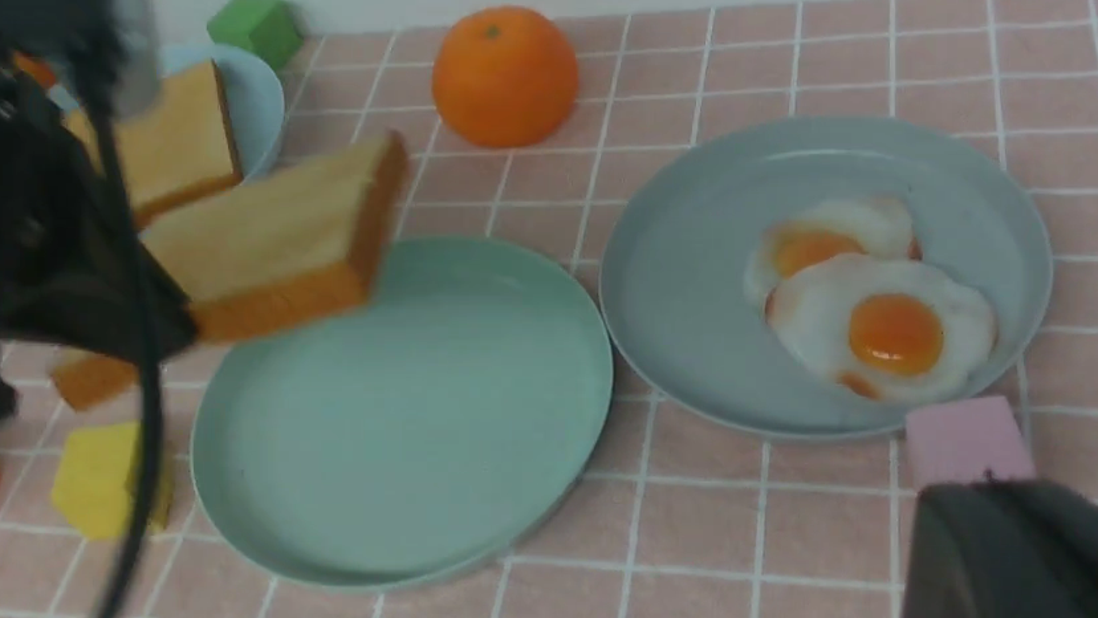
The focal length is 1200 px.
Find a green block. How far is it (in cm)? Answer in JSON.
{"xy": [255, 28], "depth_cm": 71.6}
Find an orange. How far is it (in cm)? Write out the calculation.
Location: (504, 73)
Edge pixels: (432, 82), (578, 71)
Span in pixels = sqrt((578 - 432)^2 + (82 - 71)^2) = 146 px
Real span ≈ 7.6 cm
Distance = focal length * real span / span in pixels = 1200 * 7.6 / 146 = 62.5 cm
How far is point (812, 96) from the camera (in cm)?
61.2
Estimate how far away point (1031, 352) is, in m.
0.48
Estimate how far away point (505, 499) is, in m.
0.49
